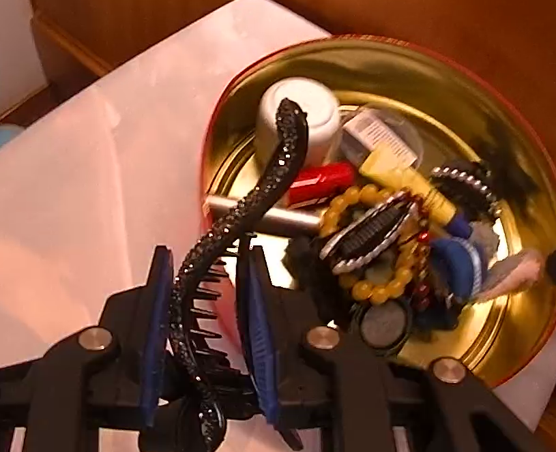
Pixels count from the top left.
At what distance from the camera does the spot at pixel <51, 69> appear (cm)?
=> 101.4
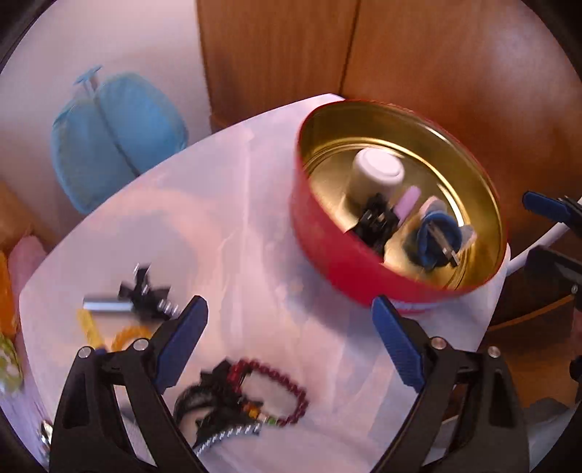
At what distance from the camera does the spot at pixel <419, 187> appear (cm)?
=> 28.5
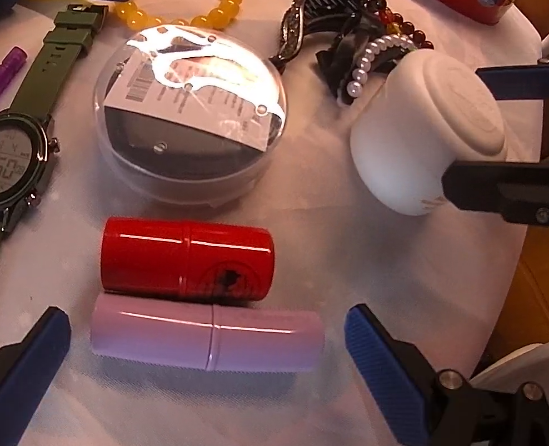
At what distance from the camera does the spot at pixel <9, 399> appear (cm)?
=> 5.6
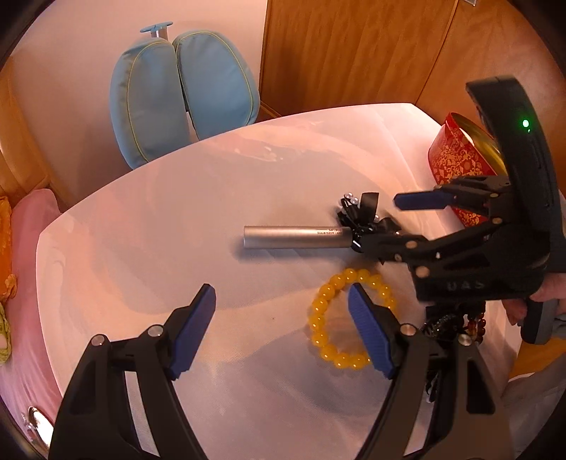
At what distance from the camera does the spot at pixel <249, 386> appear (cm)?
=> 11.6
